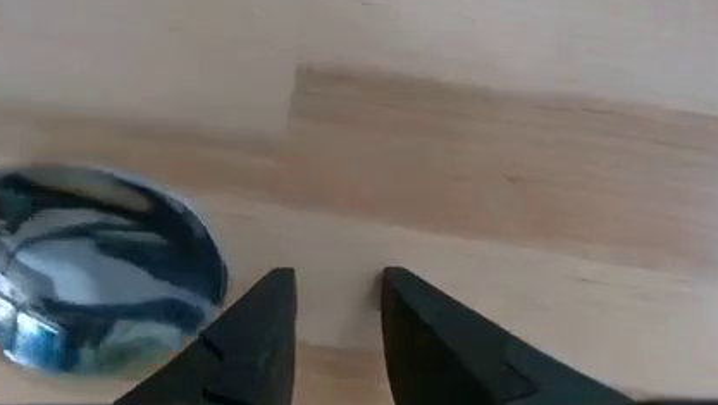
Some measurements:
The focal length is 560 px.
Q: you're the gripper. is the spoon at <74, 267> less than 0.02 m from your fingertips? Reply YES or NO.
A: NO.
